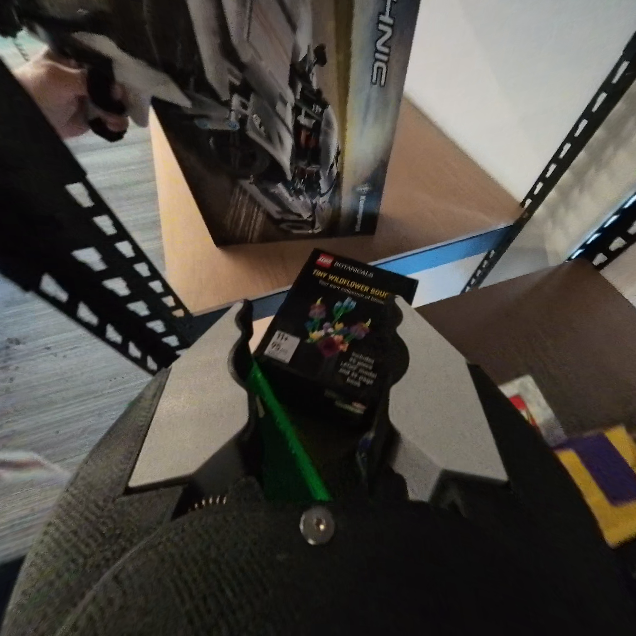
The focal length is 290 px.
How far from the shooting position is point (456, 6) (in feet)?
1.781

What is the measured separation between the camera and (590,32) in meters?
0.367

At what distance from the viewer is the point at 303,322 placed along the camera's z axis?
0.258 meters

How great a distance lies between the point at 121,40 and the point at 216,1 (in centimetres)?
9.0

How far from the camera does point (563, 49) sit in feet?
1.309

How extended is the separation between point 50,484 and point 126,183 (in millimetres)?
1528

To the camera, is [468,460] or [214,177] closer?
[468,460]

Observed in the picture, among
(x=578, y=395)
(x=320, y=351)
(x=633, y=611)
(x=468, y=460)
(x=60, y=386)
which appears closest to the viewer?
(x=633, y=611)

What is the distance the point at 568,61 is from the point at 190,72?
0.493 meters

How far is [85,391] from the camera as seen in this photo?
3.432 ft

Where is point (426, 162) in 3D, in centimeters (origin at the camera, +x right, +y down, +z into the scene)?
(21.9, -30.9, 58.1)

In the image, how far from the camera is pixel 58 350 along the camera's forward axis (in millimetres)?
1136

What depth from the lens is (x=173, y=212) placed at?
1.703 ft

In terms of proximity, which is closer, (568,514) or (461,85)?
(568,514)

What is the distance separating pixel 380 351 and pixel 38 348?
145.9cm

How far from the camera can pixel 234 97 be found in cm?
29.2

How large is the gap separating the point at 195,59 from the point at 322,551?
363 millimetres

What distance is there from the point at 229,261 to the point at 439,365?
1.365 ft

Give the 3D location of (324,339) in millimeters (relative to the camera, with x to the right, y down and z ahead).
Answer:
(6, 20, 249)

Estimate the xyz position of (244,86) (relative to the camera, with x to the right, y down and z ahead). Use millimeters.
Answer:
(-70, -221, 284)

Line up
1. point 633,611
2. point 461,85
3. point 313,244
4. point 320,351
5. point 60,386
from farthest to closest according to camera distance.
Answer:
1. point 60,386
2. point 461,85
3. point 313,244
4. point 320,351
5. point 633,611

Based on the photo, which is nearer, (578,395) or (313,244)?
(578,395)

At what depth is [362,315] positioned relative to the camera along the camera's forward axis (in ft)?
0.856
